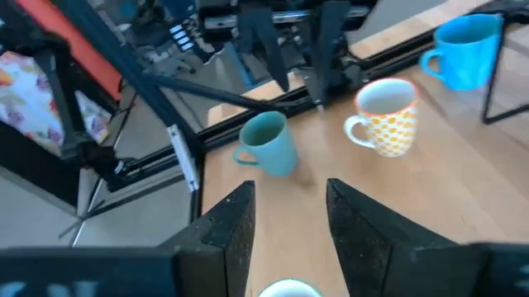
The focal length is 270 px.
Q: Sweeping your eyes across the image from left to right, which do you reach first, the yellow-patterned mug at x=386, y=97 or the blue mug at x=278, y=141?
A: the blue mug
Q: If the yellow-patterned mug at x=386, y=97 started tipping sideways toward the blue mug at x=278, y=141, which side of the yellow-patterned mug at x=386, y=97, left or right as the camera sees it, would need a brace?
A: left
